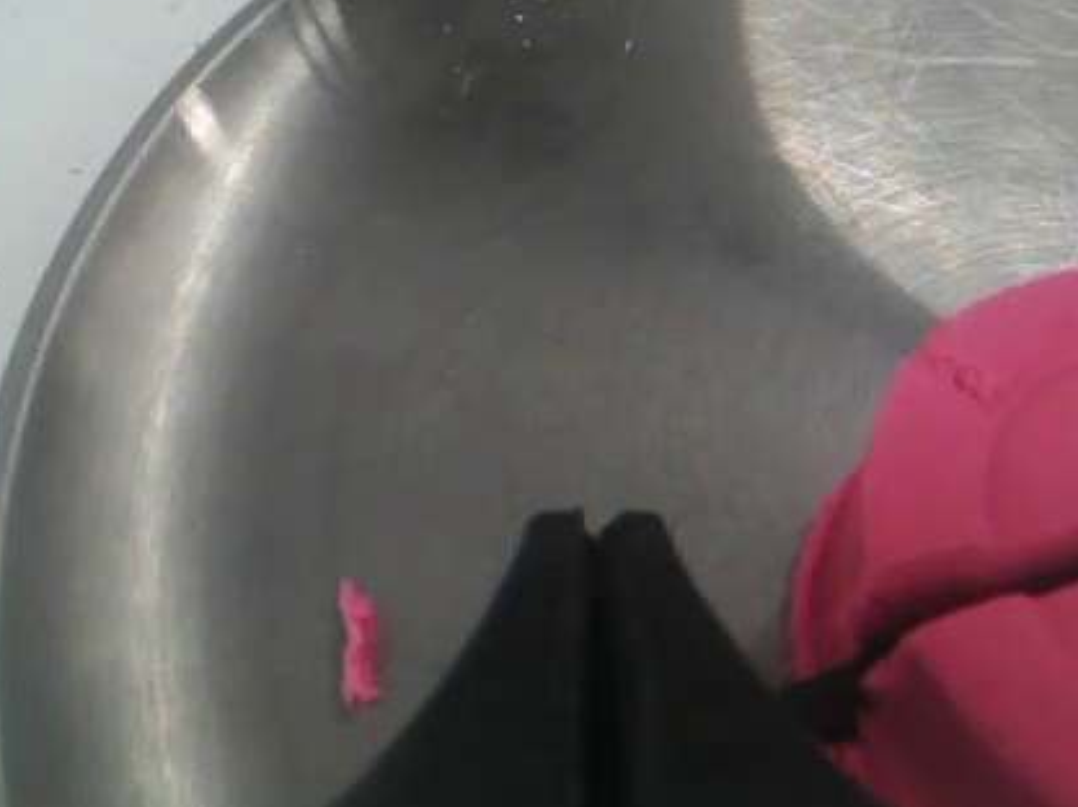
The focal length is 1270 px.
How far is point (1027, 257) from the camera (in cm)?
18.6
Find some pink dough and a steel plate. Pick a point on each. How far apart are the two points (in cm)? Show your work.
Pink dough: pixel (363, 627), depth ~ 14.8 cm
Steel plate: pixel (570, 197), depth ~ 19.0 cm
Offset across the image ~ 5.7 cm
Depth offset = 19.0 - 14.8 = 4.2 cm
Distance = sqrt(offset across the image**2 + depth offset**2) = sqrt(5.7**2 + 4.2**2) = 7.1 cm
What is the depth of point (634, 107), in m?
0.202
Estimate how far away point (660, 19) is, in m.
0.214
